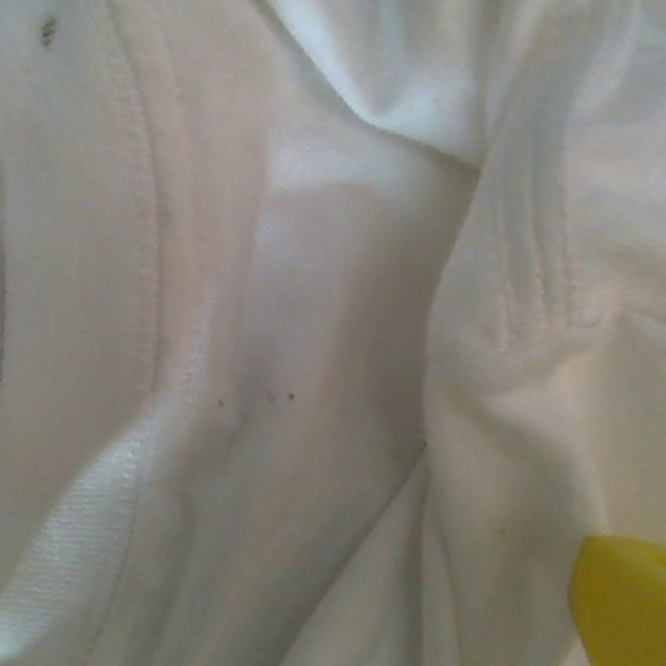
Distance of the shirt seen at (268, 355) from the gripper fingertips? The separation between the fingertips and the shirt seen at (268, 355) measures 1.3 inches.
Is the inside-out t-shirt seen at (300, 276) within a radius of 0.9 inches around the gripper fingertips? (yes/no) No
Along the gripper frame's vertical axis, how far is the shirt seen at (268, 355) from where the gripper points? For the arm to point straight at the shirt seen at (268, 355), its up/down shift in the end effector's frame is 1.0 inches up.
